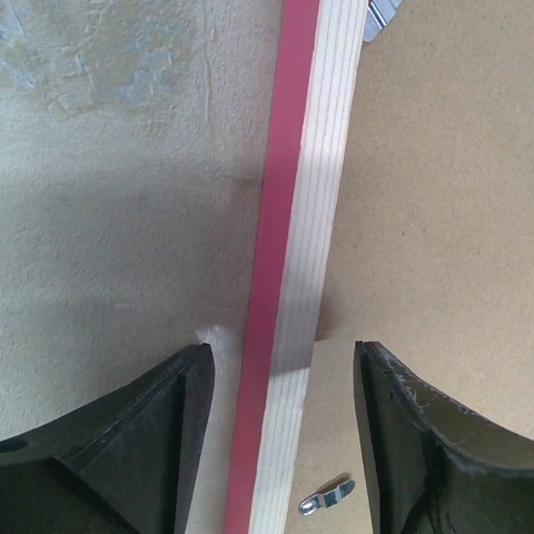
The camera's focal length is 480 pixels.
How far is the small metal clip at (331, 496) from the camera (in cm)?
19.5
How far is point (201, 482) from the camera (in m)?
0.167
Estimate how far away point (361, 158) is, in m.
0.151
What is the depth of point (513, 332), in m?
0.221
